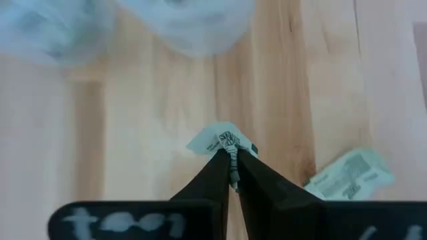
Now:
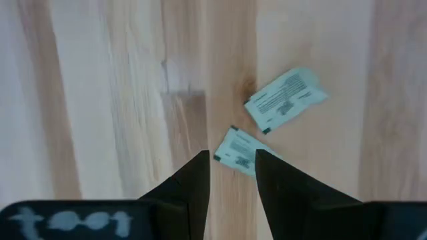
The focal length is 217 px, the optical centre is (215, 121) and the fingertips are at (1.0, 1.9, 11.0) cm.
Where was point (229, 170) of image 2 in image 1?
out of view
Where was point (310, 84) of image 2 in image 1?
[374, 165]
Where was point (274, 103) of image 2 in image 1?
[338, 186]
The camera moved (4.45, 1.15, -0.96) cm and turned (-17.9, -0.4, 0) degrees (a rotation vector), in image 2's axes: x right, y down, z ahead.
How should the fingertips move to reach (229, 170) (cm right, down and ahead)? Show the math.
Same point in image 1: out of view, so can't triangulate
Estimated depth ≈ 19.0 cm
Right of the camera = (x - centre x) · depth / focal length = (229 - 215) · 19.0 / 217 = 1.2 cm
Down from the camera = (y - centre y) · depth / focal length = (170 - 121) · 19.0 / 217 = 4.3 cm
Offset = (right, down, depth) - fingertips = (1.2, 4.3, 19.0) - (1.0, 1.9, 11.0) = (0.2, 2.4, 8.0) cm
Between the fingers? no
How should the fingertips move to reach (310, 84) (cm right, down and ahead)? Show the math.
Same point in image 1: (374, 165)
Lens distortion: small
With the camera's turn undone = (374, 165) rotated by (17.9, 0.4, 0) degrees = (374, 97)
Shift in x = 374 - 310 = 64 px
Pixels from centre = 374 - 215 = 159 px
Depth = (focal length · move right - pixels from centre · move ahead) / shift = (217 · 4.45 - 159 · (-0.96)) / 64 = (965.65 - (-152.64)) / 64 = 1118.29 / 64 = 17.5 cm
Right of the camera ≈ 7.8 cm
Down from the camera ≈ -3.1 cm
Offset = (right, down, depth) - fingertips = (7.8, -3.1, 17.5) - (1.0, 1.9, 11.0) = (6.8, -5.0, 6.5) cm
Between the fingers? no
